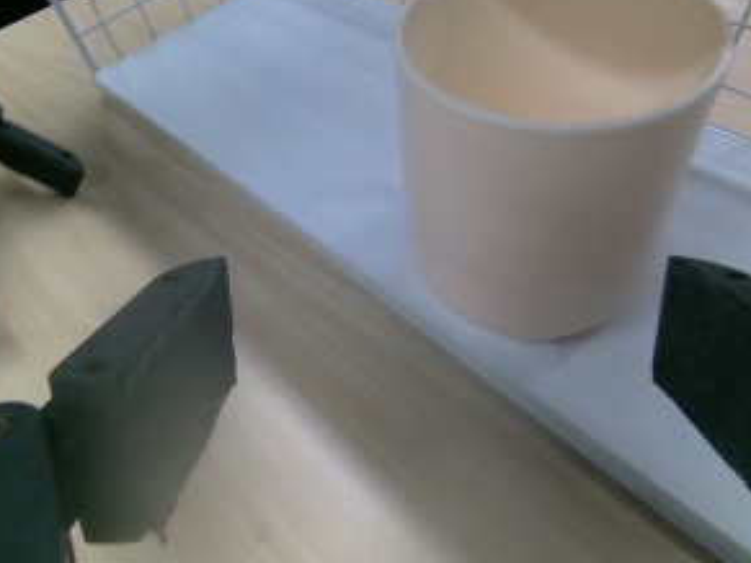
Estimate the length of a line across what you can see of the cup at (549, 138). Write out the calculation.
True size ≈ 7.6 cm
Edge pixels: (401, 75), (675, 191)
Apparent size = √((675 - 401)² + (191 - 75)²) = 298 px
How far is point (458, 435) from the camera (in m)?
0.184
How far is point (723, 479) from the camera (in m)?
0.155
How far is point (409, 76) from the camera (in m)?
0.135
